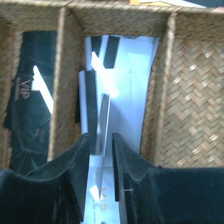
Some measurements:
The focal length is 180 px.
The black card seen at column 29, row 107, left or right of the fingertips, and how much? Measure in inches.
3.3 inches to the left, more or less.

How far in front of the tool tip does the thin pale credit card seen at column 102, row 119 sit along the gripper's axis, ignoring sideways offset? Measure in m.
Something like 0.039 metres.

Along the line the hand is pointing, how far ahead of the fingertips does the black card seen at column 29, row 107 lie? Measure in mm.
Approximately 56 millimetres.

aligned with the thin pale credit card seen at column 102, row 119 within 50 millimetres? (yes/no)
yes

